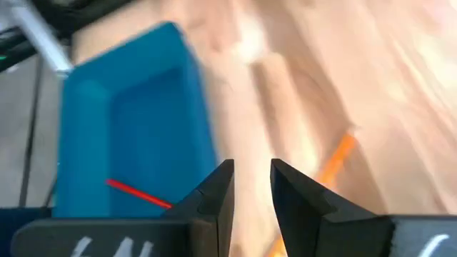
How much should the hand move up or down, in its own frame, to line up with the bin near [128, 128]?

Down: 6.5 centimetres.

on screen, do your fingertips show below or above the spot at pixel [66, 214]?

Above.

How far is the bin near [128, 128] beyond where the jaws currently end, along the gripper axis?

Around 22.5 centimetres.

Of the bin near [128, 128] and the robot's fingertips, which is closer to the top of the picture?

The bin near [128, 128].

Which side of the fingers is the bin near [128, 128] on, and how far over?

Left: 16.5 centimetres.

